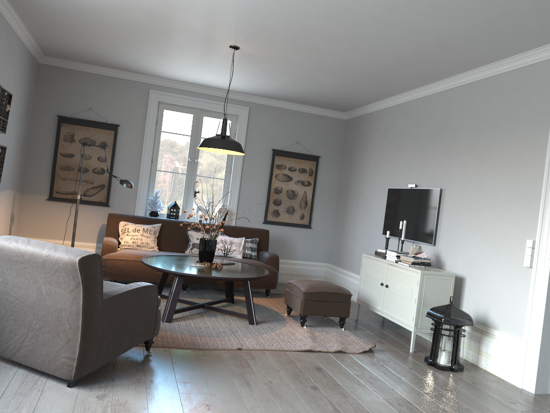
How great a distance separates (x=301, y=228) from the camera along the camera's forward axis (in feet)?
24.3

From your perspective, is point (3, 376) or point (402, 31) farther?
point (402, 31)

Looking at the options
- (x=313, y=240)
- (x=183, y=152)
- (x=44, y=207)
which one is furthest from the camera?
(x=313, y=240)

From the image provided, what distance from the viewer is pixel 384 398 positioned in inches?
126

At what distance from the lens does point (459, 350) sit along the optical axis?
4.00 metres

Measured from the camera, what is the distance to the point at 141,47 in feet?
17.4

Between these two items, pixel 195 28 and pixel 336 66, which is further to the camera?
pixel 336 66

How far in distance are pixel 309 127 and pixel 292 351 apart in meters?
4.20

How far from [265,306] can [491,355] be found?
2415 mm

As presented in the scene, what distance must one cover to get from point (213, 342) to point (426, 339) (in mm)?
2323

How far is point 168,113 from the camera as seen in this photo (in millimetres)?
6802

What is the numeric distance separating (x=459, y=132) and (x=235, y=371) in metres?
3.27

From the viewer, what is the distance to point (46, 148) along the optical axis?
6.32 m

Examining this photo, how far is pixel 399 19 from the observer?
370cm

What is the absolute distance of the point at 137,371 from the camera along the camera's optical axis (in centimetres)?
313

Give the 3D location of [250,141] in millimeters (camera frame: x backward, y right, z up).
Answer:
(-7115, -365, 921)

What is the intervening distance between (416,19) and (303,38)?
1.11m

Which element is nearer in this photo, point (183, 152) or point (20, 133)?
point (20, 133)

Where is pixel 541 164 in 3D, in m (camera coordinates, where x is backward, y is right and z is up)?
(-3.85, 2.15, 0.31)

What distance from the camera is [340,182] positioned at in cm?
752

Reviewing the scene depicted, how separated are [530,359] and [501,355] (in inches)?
11.1

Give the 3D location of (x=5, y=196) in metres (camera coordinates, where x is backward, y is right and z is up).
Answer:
(-5.38, -3.05, 0.08)

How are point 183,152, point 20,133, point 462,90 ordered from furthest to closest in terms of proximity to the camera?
point 183,152 → point 20,133 → point 462,90
